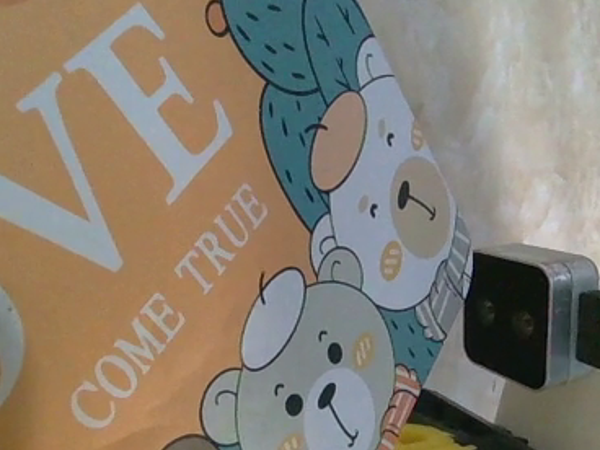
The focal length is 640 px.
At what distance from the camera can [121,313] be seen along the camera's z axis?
0.093 metres

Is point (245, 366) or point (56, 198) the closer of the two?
point (56, 198)

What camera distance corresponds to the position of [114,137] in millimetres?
92

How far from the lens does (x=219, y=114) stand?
105mm

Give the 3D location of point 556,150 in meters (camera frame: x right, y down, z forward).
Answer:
(0.159, -0.046, 0.388)

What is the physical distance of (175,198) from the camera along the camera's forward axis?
10.0 centimetres

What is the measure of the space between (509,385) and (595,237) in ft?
0.878

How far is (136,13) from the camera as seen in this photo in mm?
95

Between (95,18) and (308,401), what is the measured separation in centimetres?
7.4

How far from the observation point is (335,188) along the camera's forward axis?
126mm

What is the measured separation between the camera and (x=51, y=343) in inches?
3.39

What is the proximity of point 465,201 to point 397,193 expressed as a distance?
6.90 inches

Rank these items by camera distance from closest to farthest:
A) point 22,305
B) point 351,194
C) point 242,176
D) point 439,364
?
point 22,305 → point 242,176 → point 351,194 → point 439,364

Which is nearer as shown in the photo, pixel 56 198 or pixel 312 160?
pixel 56 198

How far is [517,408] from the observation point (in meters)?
0.212

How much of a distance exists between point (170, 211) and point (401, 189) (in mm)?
60

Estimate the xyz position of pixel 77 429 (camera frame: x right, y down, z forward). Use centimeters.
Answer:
(-3.0, 2.8, 8.8)

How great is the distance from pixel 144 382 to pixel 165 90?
1.70 inches

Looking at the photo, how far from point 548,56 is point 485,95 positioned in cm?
8.8

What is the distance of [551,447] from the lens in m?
0.200

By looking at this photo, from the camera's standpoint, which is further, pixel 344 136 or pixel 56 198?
pixel 344 136

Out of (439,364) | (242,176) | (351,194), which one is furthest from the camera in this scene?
(439,364)

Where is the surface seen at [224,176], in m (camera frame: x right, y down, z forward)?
(-0.012, -0.008, 0.106)
